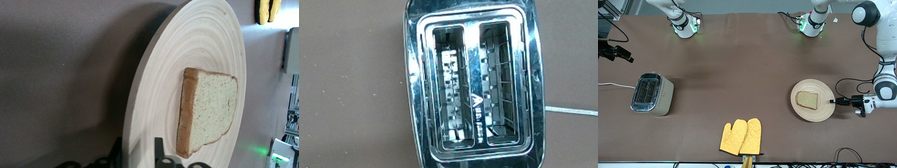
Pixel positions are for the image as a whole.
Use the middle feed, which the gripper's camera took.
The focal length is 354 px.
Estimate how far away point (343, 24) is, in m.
0.576
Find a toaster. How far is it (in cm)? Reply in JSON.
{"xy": [474, 81], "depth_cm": 40.2}
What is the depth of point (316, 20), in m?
0.577
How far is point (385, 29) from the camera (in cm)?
57.5
